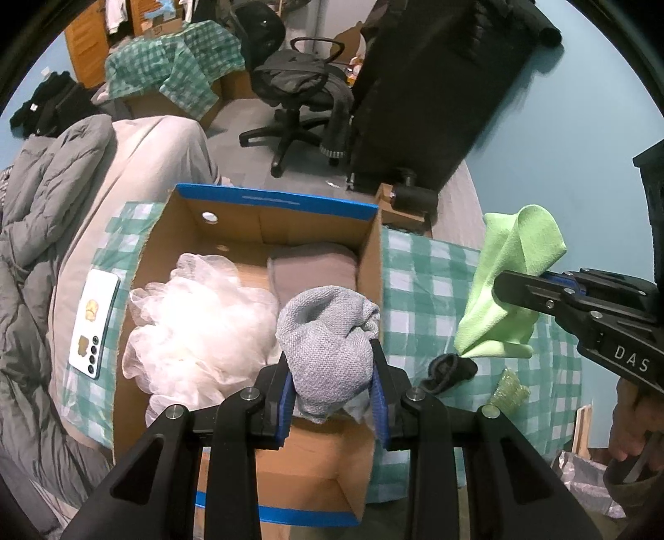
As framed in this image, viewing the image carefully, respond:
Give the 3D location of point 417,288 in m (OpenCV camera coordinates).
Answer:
(0.125, 0.013, 0.350)

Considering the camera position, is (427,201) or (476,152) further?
(427,201)

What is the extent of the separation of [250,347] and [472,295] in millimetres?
176

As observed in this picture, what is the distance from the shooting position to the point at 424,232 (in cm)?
124.8

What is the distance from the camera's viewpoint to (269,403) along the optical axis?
2.98 inches

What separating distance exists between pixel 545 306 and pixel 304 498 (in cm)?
25.8

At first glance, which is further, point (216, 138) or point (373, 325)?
point (216, 138)

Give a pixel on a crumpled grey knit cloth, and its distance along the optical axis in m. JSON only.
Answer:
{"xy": [326, 332], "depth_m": 0.094}

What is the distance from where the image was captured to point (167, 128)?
28.70 inches

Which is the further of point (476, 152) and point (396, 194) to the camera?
point (396, 194)

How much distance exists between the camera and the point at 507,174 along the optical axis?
26.17 inches

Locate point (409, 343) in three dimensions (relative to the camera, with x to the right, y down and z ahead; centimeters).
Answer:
(10.5, 8.4, 31.9)

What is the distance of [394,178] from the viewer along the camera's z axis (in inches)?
45.75

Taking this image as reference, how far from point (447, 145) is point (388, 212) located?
0.431 m

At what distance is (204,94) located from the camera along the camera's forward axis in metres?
1.013

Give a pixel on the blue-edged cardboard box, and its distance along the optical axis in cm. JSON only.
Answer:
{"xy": [274, 202], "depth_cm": 25.2}

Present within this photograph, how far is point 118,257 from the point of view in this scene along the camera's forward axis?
295mm

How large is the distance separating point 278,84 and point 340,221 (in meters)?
0.970

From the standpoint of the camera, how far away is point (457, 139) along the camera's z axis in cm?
85.4
